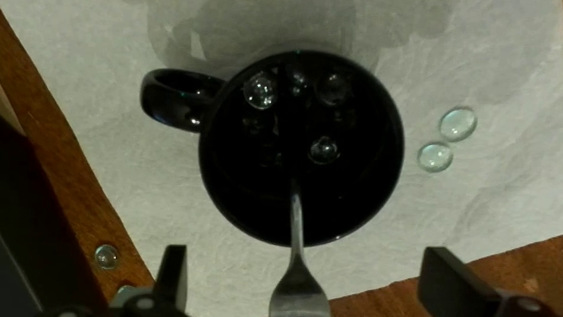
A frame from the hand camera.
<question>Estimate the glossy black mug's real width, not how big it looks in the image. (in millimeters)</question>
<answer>approx. 81 mm</answer>
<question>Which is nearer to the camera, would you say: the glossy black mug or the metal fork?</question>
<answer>the metal fork</answer>
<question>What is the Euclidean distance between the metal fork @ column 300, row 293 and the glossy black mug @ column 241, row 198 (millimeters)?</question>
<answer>approx. 52 mm</answer>
